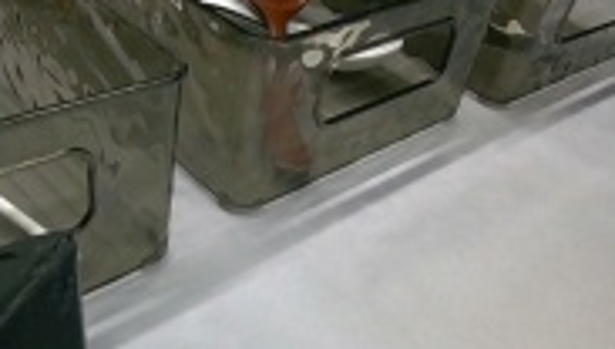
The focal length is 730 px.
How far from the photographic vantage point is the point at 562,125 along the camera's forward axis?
38.9 centimetres

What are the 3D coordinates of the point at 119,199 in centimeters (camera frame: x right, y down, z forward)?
(-5.8, 0.8, 22.6)

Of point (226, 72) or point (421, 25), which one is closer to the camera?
point (226, 72)

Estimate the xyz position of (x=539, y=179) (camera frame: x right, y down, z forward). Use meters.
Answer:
(0.109, 0.003, 0.345)

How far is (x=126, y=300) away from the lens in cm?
24.3

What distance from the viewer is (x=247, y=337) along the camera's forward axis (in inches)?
9.41

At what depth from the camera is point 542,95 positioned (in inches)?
16.24

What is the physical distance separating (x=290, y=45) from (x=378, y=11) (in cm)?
4.4

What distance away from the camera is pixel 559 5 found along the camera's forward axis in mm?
368

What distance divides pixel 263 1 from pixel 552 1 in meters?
0.143

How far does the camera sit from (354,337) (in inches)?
9.73

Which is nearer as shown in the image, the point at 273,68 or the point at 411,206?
the point at 273,68

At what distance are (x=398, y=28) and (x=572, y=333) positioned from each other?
0.133 m

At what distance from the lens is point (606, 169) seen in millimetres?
362

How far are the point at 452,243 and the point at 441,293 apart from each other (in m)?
0.030

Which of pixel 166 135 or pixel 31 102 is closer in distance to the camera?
pixel 166 135

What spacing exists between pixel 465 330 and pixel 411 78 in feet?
0.510

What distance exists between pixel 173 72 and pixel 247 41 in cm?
3.5

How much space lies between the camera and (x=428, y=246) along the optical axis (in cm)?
29.2

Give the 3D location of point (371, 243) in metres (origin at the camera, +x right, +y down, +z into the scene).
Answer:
(0.025, 0.027, 0.287)

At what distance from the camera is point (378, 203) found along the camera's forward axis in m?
0.309

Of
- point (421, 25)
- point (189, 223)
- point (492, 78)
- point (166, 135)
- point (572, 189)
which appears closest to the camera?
point (166, 135)

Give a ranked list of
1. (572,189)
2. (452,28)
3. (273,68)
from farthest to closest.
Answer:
(572,189) → (452,28) → (273,68)
